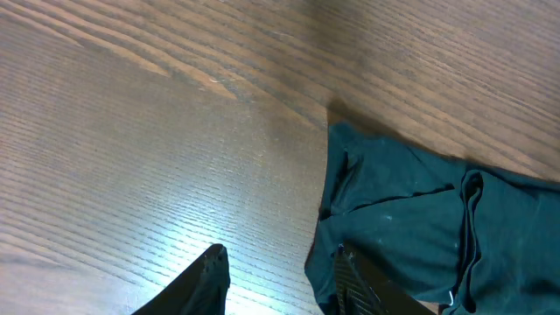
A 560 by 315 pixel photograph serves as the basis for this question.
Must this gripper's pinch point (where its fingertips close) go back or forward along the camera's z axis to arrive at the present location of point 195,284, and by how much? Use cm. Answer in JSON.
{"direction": "back", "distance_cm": 3.1}

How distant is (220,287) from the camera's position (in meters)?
0.088

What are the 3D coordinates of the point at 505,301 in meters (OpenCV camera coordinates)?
(0.214, 0.138, 0.270)

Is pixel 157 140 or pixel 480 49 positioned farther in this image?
pixel 480 49

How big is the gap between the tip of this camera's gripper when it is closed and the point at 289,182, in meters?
0.162

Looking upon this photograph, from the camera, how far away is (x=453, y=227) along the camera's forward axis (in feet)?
0.893

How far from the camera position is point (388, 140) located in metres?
0.263

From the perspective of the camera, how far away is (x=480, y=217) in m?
0.273

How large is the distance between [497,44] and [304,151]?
21.8 centimetres

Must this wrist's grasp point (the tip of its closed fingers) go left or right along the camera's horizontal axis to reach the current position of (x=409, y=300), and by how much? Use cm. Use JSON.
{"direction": "right", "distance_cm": 2.7}

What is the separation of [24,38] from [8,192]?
0.127 metres

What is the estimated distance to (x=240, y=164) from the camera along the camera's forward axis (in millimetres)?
252

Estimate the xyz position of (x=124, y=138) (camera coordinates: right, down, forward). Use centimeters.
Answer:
(-13.5, -1.7, 24.1)

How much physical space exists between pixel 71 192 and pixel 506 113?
1.336 ft

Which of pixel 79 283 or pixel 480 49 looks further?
pixel 480 49

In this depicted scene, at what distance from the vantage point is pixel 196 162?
0.812 ft

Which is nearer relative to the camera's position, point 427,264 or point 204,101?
point 204,101

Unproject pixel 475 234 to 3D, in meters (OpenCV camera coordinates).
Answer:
(0.187, 0.074, 0.272)

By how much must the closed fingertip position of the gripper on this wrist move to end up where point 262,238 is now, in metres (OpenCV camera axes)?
(-0.017, 0.038, 0.160)

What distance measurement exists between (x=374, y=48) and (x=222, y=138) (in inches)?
6.35

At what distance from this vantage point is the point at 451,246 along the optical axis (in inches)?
10.70

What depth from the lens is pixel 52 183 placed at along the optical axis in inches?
9.28

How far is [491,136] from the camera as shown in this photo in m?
0.276

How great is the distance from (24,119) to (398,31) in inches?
13.19

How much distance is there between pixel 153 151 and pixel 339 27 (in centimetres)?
19.9
